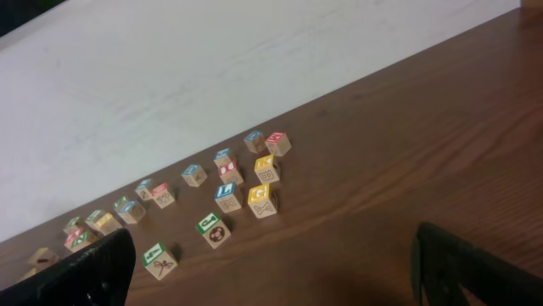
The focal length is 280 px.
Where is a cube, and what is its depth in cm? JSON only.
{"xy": [159, 260], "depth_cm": 34.9}
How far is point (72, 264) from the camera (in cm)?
6.8
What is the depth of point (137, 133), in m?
0.611
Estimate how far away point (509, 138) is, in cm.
30.4
